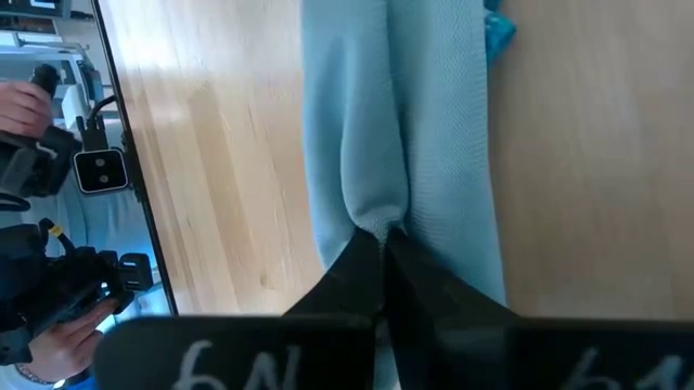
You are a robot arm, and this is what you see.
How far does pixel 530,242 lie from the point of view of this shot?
0.087 m
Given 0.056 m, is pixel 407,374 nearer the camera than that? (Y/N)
N
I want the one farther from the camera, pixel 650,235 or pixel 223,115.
pixel 223,115
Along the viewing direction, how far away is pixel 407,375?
0.077 m
